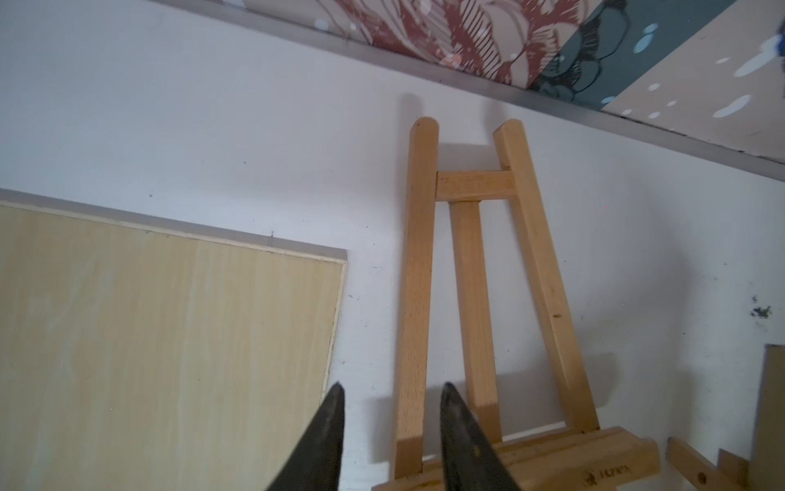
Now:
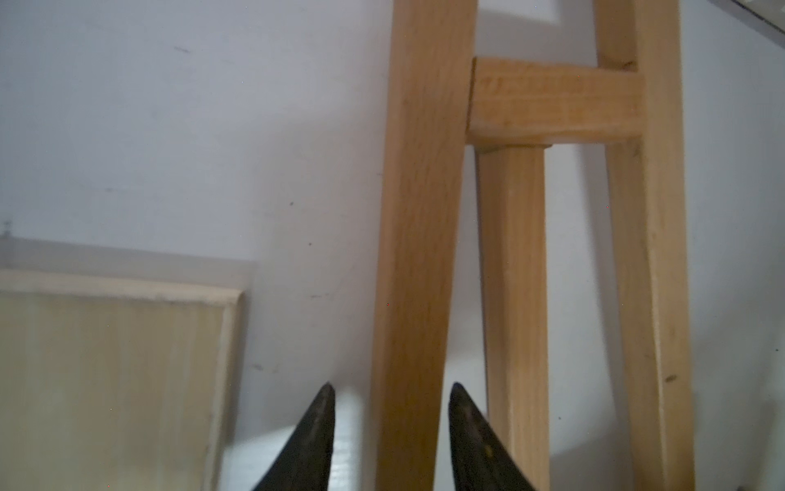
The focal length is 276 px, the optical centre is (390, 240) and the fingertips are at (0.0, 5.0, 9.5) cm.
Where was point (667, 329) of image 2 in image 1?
[549, 288]
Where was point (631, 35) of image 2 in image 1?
[506, 156]
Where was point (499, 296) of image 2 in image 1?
[460, 269]
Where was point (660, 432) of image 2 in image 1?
[557, 349]
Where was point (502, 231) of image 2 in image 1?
[459, 238]
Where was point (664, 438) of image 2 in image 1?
[560, 353]
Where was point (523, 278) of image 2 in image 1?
[470, 260]
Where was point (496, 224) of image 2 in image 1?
[457, 235]
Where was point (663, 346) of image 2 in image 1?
[548, 298]
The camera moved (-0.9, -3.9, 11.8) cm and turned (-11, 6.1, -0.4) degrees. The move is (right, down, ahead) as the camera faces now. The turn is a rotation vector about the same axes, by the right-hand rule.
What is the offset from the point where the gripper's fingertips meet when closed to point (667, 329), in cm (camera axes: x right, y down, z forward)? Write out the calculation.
In image 1: (549, 288)
Lens distortion: small
With the camera's turn undone = (549, 288) rotated by (11, -6.1, 0.4) degrees = (510, 234)
Shift in x = 510 − 667 = -157 px
Pixels from centre = 510 − 390 = 120 px
Depth = (focal length × move right − pixels from centre × move ahead) / shift = (276 × (-0.9) − 120 × 11.8) / (-157) = (-248.4 − 1416) / (-157) = -1664.4 / (-157) = 10.6 cm
Right of the camera ≈ 10.7 cm
Down from the camera ≈ 3.2 cm
Offset = (right, down, depth) − fingertips = (10.7, 3.2, 10.6) − (0.0, 5.0, 9.5) = (10.7, -1.8, 1.1) cm
Between the fingers? no
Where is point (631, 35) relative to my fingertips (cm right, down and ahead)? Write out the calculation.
In image 1: (506, 156)
Lens distortion: small
With the camera's turn undone = (506, 156) rotated by (11, -6.1, 0.4) degrees = (481, 99)
Shift in x = 481 − 631 = -150 px
Pixels from centre = 481 − 390 = 91 px
Depth = (focal length × move right − pixels from centre × move ahead) / shift = (276 × (-0.9) − 91 × 11.8) / (-150) = (-248.4 − 1073.8) / (-150) = -1322.2 / (-150) = 8.8 cm
Right of the camera ≈ 7.7 cm
Down from the camera ≈ -6.1 cm
Offset = (right, down, depth) − fingertips = (7.7, -6.1, 8.8) − (0.0, 5.0, 9.5) = (7.7, -11.1, -0.7) cm
Between the fingers? no
